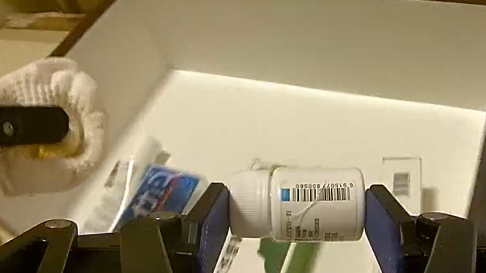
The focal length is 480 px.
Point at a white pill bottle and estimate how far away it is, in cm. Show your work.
Position in the image: (285, 202)
Opposite edges: (296, 167), (296, 241)
Size in the image = 241 - 167 = 74 px
Physical size ≈ 2.1 cm
Distance = focal length × physical size / size in the image = 480 × 2.1 / 74 = 13.6 cm
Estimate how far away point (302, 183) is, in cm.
13.1
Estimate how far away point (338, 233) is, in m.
0.128
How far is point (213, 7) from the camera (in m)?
0.397
